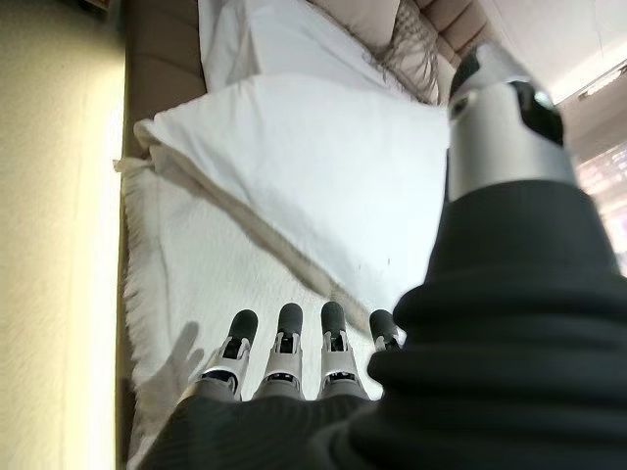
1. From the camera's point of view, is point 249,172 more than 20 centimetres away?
Yes
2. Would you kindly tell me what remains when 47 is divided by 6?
The remainder is 5 when 47 is divided by 6.
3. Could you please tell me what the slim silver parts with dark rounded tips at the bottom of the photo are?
They are the fingers of a robotic hand.
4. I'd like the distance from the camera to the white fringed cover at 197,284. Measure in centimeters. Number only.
35.0
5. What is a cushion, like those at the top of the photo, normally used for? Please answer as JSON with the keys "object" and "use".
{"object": "cushion", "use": "supporting the body and adding comfort when sitting or lying down"}
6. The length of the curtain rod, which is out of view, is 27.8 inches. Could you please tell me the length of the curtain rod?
27.8 inches
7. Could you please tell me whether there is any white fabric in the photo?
Yes, there is.
